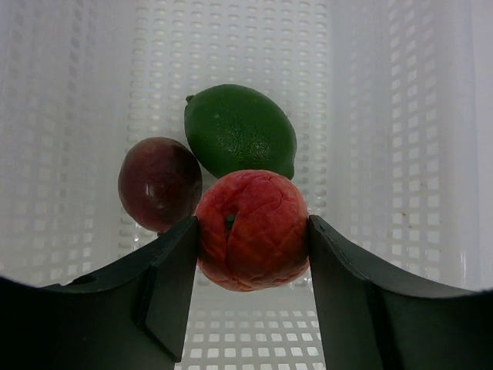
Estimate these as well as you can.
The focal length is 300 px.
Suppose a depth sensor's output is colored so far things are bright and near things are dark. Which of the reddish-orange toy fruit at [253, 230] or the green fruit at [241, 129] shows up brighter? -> the green fruit
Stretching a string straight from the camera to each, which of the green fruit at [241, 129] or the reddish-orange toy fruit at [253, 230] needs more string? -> the green fruit
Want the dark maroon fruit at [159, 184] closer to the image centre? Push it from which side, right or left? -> left
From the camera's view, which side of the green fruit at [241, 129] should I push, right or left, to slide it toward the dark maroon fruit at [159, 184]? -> right
